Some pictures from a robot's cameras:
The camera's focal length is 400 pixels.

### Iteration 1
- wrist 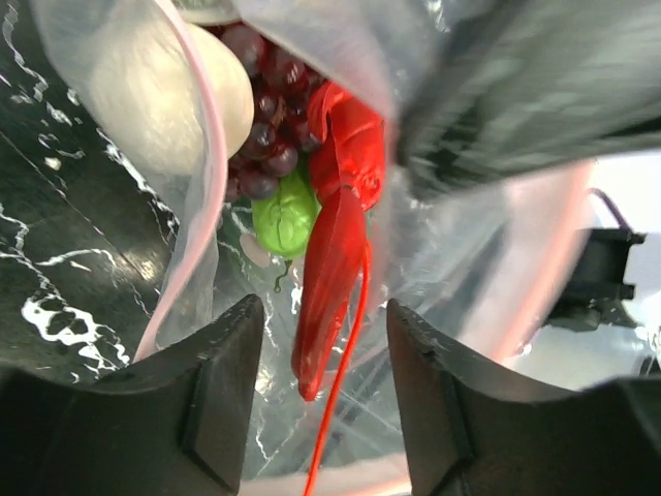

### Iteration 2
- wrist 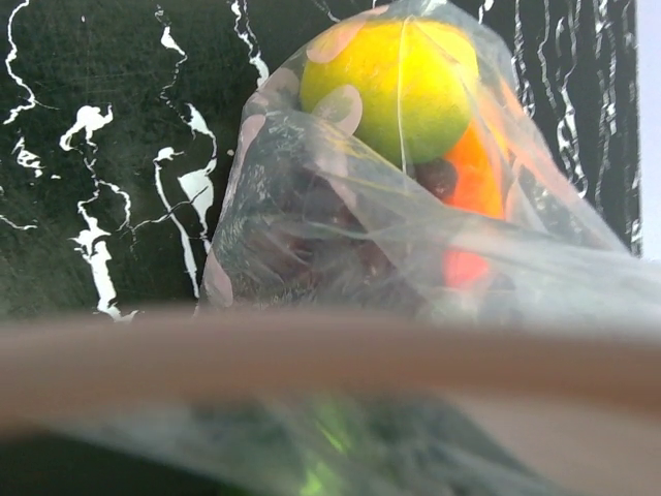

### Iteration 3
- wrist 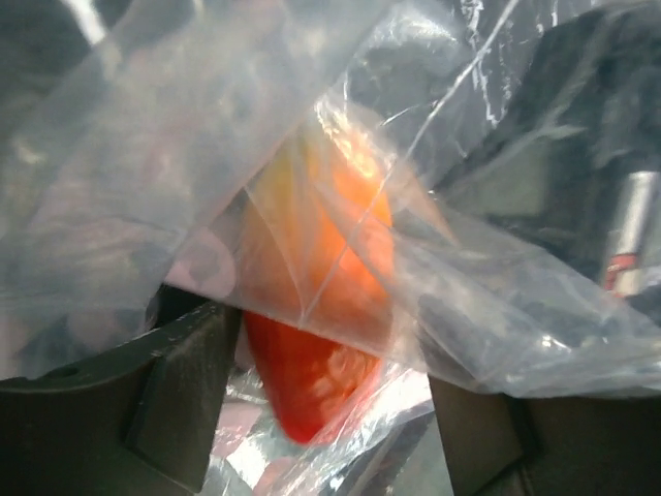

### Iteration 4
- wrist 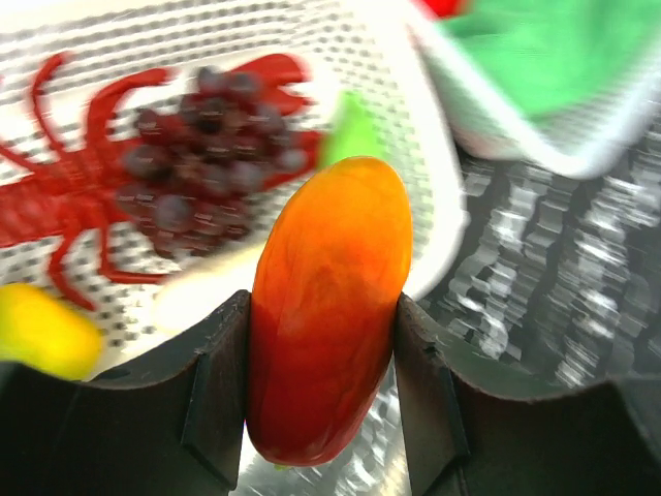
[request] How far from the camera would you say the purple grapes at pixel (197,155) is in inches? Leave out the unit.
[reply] 9.3
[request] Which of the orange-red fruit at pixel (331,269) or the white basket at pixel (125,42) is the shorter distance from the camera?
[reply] orange-red fruit
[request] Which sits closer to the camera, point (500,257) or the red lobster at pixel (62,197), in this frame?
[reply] red lobster at pixel (62,197)
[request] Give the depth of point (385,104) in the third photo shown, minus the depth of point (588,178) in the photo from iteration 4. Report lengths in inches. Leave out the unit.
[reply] -8.1
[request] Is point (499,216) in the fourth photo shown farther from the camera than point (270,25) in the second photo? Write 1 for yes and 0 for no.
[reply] 1
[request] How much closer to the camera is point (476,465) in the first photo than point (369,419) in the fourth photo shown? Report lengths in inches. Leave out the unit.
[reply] 10.7
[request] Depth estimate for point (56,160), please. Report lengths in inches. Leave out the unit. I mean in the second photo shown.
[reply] 6.0
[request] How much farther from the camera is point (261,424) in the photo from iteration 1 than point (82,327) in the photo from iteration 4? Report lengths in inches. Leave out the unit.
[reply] 2.9
